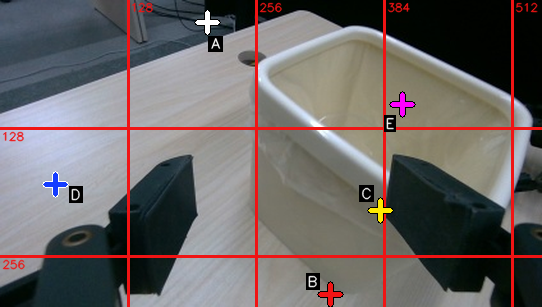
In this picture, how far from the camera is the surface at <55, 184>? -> 27.0 centimeters
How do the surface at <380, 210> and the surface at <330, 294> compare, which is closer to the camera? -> the surface at <380, 210>
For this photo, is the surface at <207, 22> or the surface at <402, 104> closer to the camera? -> the surface at <402, 104>
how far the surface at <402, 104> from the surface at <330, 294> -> 18.7 centimeters
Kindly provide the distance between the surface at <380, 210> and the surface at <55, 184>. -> 29.6 centimeters
